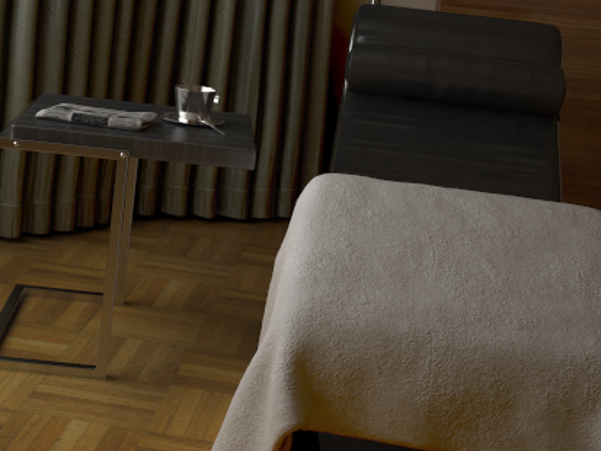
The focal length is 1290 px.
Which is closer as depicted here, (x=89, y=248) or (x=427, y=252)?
(x=427, y=252)

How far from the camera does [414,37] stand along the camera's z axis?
11.5ft

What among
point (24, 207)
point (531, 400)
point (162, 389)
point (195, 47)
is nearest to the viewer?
point (531, 400)

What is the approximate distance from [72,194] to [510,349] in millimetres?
1979

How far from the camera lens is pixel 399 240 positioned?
235 cm

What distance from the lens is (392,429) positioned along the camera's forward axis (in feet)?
7.02

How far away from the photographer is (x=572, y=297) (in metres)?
2.26

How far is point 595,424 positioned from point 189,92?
122cm

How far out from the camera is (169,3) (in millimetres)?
3993

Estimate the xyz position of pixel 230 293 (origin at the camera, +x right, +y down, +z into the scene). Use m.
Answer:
(-0.19, 0.18, 3.51)

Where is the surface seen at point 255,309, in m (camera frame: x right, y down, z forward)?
(-0.12, 0.21, 3.40)

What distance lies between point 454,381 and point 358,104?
4.71ft

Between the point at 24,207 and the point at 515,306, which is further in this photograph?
the point at 24,207

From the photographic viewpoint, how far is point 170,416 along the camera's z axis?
8.62ft

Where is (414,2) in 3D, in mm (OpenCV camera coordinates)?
(403, -787, 4512)

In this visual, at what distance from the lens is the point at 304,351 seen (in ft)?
7.04

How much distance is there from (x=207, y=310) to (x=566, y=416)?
4.53 ft

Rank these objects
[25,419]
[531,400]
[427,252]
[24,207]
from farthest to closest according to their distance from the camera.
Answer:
[24,207] → [25,419] → [427,252] → [531,400]

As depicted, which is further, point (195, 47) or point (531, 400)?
point (195, 47)

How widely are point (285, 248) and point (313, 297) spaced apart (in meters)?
0.22

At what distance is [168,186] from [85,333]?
122cm

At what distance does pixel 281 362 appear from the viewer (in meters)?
2.14

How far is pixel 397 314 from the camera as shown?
2184mm
